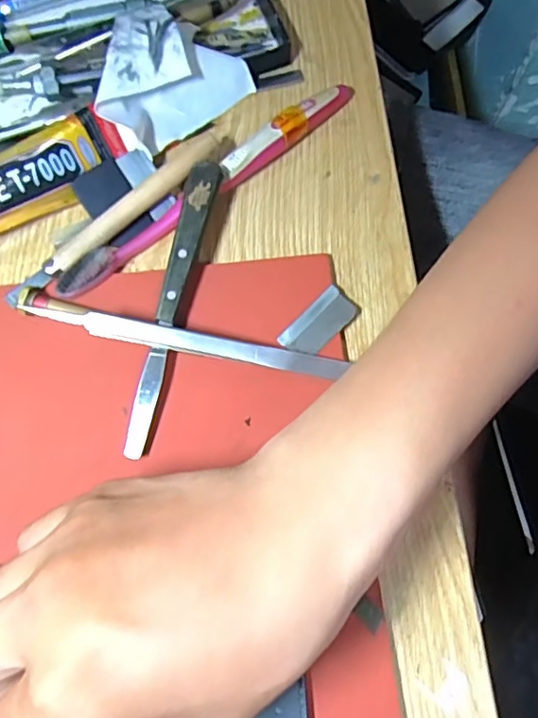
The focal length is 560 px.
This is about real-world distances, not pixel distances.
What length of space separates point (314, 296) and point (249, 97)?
12.7 cm

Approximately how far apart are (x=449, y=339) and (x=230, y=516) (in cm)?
9.8

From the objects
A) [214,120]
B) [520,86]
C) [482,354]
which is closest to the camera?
[482,354]

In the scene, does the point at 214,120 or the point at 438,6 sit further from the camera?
the point at 438,6

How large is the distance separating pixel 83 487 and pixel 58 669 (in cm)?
10.7

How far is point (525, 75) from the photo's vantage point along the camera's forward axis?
623 mm

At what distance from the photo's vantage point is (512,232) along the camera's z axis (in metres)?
0.22

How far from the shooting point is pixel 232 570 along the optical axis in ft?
0.54

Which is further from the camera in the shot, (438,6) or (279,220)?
(438,6)

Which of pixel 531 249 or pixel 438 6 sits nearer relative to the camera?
pixel 531 249

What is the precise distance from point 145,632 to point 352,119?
0.902 ft

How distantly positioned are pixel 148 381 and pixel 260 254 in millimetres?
88

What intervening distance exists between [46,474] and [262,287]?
13.2 cm

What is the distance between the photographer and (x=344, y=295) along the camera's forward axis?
280mm

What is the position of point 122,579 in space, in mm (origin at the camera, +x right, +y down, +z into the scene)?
(-42, 63, 160)

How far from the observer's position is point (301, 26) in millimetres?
332

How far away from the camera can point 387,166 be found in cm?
30.6

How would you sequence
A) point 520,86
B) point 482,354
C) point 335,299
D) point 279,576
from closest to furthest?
point 279,576 < point 482,354 < point 335,299 < point 520,86

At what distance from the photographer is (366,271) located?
11.27 inches

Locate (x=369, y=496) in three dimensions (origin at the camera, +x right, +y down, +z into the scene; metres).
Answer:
(0.031, 0.043, 0.177)

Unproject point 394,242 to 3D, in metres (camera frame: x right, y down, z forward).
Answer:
(0.065, -0.060, 0.292)

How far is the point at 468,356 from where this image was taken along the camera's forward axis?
7.79 inches

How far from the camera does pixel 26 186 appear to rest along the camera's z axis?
0.27 meters
